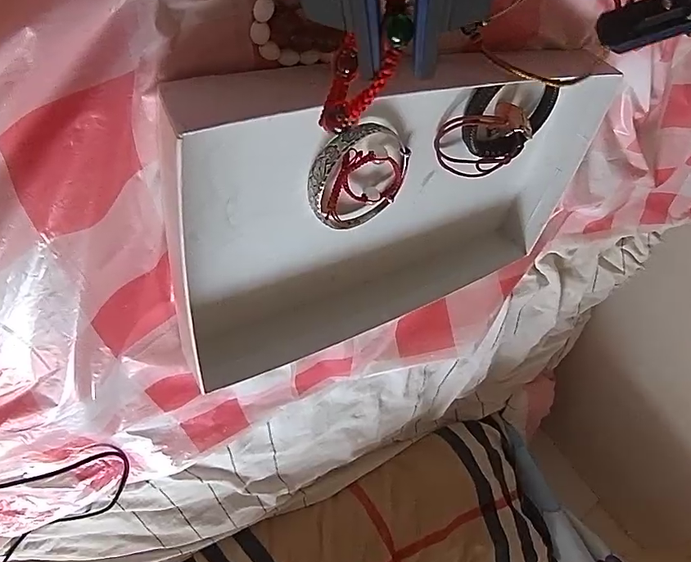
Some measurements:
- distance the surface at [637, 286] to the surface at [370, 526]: 70 cm
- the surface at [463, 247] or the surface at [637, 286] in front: The surface at [463, 247]
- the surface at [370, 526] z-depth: 81 cm
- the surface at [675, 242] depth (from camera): 82 cm
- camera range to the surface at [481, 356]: 70 cm
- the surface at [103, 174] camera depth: 18 cm
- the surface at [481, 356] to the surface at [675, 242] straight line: 48 cm
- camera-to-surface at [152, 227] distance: 22 cm
